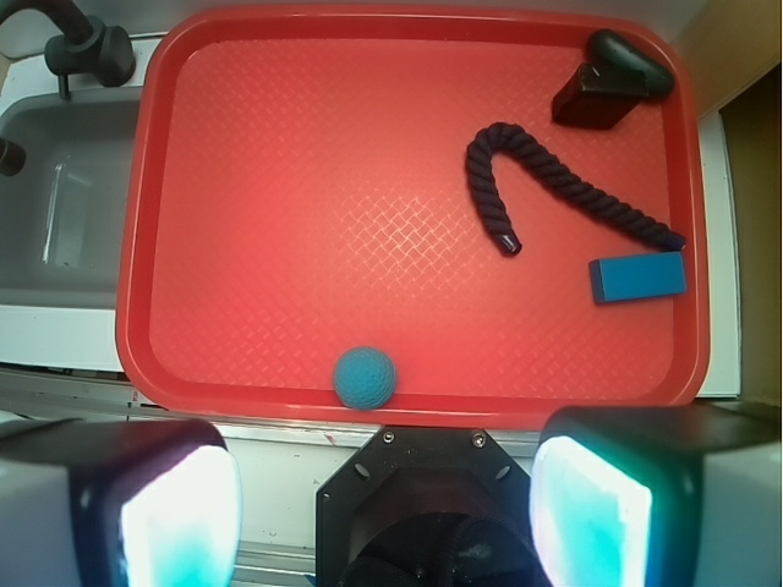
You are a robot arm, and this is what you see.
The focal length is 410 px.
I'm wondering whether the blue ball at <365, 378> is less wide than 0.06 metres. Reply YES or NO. YES.
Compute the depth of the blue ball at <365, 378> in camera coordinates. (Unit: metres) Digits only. 0.250
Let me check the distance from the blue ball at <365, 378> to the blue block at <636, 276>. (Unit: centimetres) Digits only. 19.5
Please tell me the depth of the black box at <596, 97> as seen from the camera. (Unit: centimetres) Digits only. 25.2
